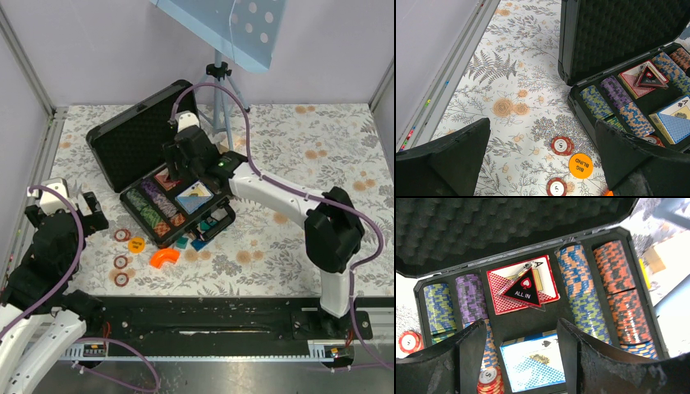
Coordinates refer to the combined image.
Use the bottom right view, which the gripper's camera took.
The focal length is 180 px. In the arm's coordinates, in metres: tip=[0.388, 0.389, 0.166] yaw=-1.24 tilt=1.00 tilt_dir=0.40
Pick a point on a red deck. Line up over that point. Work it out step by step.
Red deck: at (498, 296)
Going straight down, the gripper lands at: (531, 322)
Gap right in the picture ≈ -0.044 m
Gap up in the picture ≈ 0.036 m
Picture right, in the arm's axes = (cos(yaw), sin(yaw)) = (cos(-1.24), sin(-1.24)) = (0.325, -0.946)
Picture up, in the arm's axes = (-sin(yaw), cos(yaw)) = (0.946, 0.325)
Move = gap right × picture right + gap up × picture up = -0.044 × (0.325, -0.946) + 0.036 × (0.946, 0.325) = (0.020, 0.053) m
New position = tip + move = (0.388, 0.389) + (0.020, 0.053) = (0.408, 0.442) m
Length of the move = √(0.020² + 0.053²) = 0.057 m
Lined up before the move (within 0.02 m)? 0.057 ≥ 0.02, so no
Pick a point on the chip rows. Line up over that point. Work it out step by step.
Chip rows: at (579, 293)
Going straight down, the gripper lands at: (531, 322)
Gap right in the picture ≈ 0.065 m
Gap up in the picture ≈ 0.037 m
Picture right, in the arm's axes = (cos(yaw), sin(yaw)) = (cos(-1.24), sin(-1.24)) = (0.325, -0.946)
Picture up, in the arm's axes = (-sin(yaw), cos(yaw)) = (0.946, 0.325)
Move = gap right × picture right + gap up × picture up = 0.065 × (0.325, -0.946) + 0.037 × (0.946, 0.325) = (0.056, -0.049) m
New position = tip + move = (0.388, 0.389) + (0.056, -0.049) = (0.444, 0.340) m
Length of the move = √(0.056² + (-0.049)²) = 0.074 m
Lined up before the move (within 0.02 m)? 0.074 ≥ 0.02, so no
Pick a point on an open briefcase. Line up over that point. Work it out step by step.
Open briefcase: at (489, 227)
Going straight down, the gripper lands at: (531, 322)
Gap right in the picture ≈ -0.050 m
Gap up in the picture ≈ 0.125 m
Picture right, in the arm's axes = (cos(yaw), sin(yaw)) = (cos(-1.24), sin(-1.24)) = (0.325, -0.946)
Picture up, in the arm's axes = (-sin(yaw), cos(yaw)) = (0.946, 0.325)
Move = gap right × picture right + gap up × picture up = -0.050 × (0.325, -0.946) + 0.125 × (0.946, 0.325) = (0.102, 0.088) m
New position = tip + move = (0.388, 0.389) + (0.102, 0.088) = (0.490, 0.477) m
Length of the move = √(0.102² + 0.088²) = 0.135 m
Lined up before the move (within 0.02 m)? 0.135 ≥ 0.02, so no
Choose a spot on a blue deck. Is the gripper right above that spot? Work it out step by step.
Blue deck: at (533, 365)
Going straight down, the gripper lands at: (531, 322)
Gap right in the picture ≈ 0.004 m
Gap up in the picture ≈ -0.056 m
Picture right, in the arm's axes = (cos(yaw), sin(yaw)) = (cos(-1.24), sin(-1.24)) = (0.325, -0.946)
Picture up, in the arm's axes = (-sin(yaw), cos(yaw)) = (0.946, 0.325)
Move = gap right × picture right + gap up × picture up = 0.004 × (0.325, -0.946) + (-0.056) × (0.946, 0.325) = (-0.052, -0.022) m
New position = tip + move = (0.388, 0.389) + (-0.052, -0.022) = (0.336, 0.367) m
Length of the move = √((-0.052)² + (-0.022)²) = 0.056 m
Lined up (within 0.02 m)? 0.056 ≥ 0.02, so no
